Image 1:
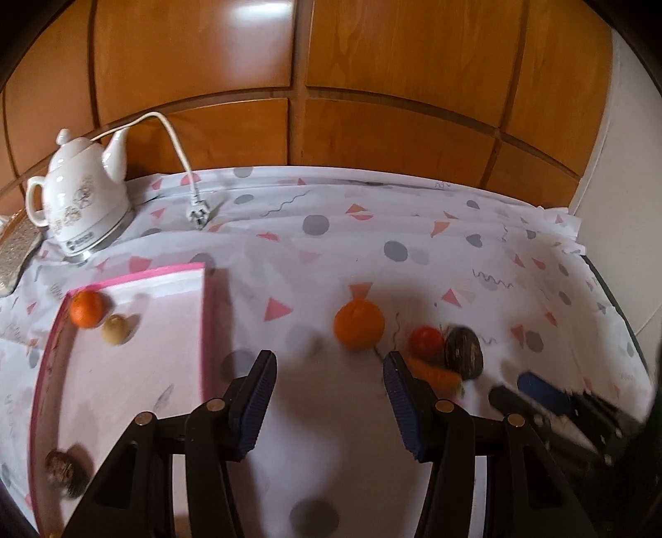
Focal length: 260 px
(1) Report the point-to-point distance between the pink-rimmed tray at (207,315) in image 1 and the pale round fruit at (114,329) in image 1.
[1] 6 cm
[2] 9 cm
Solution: [2]
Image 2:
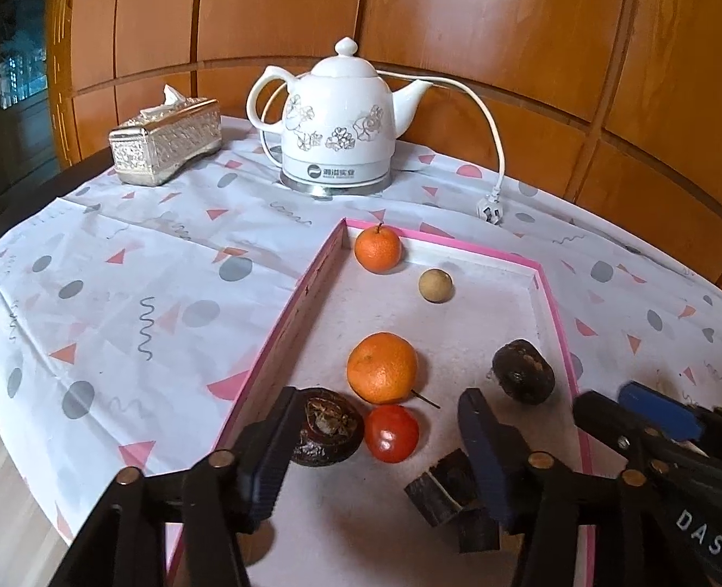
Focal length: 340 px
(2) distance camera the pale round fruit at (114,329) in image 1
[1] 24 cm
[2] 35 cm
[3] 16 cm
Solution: [3]
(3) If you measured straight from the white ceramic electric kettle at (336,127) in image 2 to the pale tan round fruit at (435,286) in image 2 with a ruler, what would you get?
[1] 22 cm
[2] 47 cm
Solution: [1]
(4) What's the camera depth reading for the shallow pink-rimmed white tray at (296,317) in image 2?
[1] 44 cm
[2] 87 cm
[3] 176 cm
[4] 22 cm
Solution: [4]
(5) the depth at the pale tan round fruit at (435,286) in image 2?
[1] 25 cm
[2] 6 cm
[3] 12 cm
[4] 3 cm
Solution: [1]
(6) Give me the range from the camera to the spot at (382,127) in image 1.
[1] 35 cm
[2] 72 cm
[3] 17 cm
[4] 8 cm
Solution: [1]
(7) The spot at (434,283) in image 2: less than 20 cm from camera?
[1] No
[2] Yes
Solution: [1]
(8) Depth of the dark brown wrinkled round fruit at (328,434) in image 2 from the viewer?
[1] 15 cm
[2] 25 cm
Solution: [1]
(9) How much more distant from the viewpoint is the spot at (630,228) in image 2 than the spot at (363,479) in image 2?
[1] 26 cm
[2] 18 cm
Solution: [1]
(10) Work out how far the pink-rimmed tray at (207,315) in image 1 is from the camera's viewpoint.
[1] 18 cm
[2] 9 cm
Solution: [1]
